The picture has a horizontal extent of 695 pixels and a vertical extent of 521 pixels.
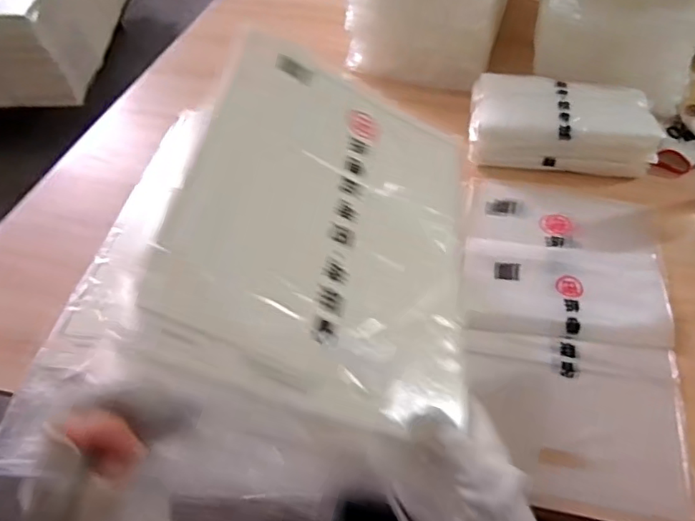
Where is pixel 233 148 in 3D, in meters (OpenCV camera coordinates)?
(-0.088, -0.089, 0.445)

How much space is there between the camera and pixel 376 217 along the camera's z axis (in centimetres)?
51.6

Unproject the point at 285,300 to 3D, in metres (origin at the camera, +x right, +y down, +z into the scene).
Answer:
(-0.044, 0.029, 0.413)

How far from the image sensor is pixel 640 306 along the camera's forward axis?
683mm

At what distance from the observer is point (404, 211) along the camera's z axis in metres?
0.535

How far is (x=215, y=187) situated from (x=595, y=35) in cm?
78.3

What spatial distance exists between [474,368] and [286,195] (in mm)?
336

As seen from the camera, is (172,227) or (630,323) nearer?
(172,227)

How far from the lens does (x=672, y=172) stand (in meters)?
0.837

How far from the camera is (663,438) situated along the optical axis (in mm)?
594

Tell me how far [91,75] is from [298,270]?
218.8cm

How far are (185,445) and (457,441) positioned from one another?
0.627 ft

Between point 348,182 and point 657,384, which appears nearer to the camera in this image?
point 348,182

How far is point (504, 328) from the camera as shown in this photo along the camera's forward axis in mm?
687

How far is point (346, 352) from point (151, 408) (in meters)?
0.157

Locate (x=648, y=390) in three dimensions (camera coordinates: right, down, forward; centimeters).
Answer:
(36.7, 15.9, 63.0)

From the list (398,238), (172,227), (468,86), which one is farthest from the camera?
(468,86)

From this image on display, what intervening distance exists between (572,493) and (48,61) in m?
2.090

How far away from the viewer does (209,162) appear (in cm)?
42.3

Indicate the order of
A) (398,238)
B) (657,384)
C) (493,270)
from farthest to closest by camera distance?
(493,270) > (657,384) > (398,238)

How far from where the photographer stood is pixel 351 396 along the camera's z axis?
0.392m

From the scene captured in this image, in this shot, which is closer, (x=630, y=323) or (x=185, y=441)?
(x=185, y=441)

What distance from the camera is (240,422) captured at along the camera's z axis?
323mm
